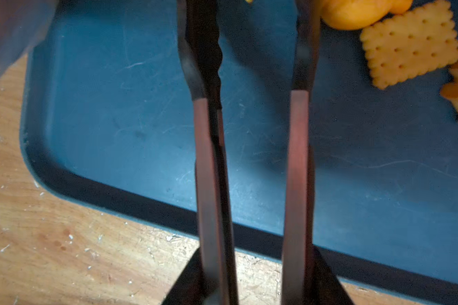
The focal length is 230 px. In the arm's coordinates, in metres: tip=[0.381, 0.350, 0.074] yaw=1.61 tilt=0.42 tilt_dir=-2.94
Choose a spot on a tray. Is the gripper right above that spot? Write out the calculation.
Tray: at (455, 213)
Where the gripper would land: (264, 208)
Gap right in the image ≈ 0.116 m
Gap up in the image ≈ 0.000 m
Image right, in the arm's axes = (cos(yaw), sin(yaw)) = (cos(1.61), sin(1.61)) = (-0.039, 0.999)
Image up, in the arm's axes = (-sin(yaw), cos(yaw)) = (-0.999, -0.039)
Move = gap right × image right + gap up × image up = 0.116 × (-0.039, 0.999) + 0.000 × (-0.999, -0.039) = (-0.005, 0.116) m
Target = tip + move = (0.381, 0.350) + (-0.005, 0.116) = (0.376, 0.466) m
Length of the move = √((-0.005)² + 0.116²) = 0.116 m
Lined up (within 0.02 m)? 0.116 ≥ 0.02, so no
